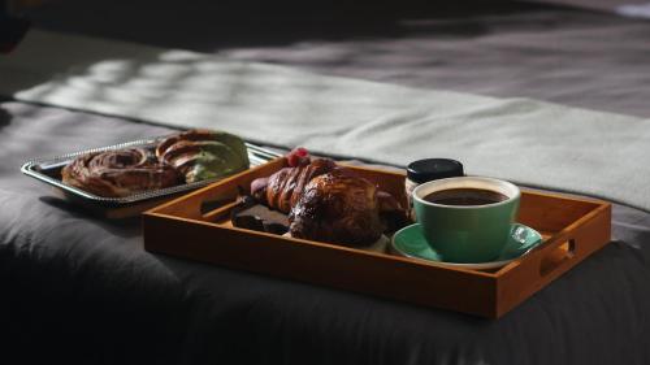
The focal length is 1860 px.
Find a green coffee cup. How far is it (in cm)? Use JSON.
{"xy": [467, 220], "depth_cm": 176.4}
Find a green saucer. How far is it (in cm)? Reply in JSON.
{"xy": [427, 253], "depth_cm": 182.6}
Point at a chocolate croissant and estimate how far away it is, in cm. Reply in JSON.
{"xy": [329, 203], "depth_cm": 183.5}
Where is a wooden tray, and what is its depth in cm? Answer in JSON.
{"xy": [373, 268], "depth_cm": 176.2}
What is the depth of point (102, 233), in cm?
197.1
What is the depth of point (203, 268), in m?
1.880
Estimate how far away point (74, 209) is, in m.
2.043
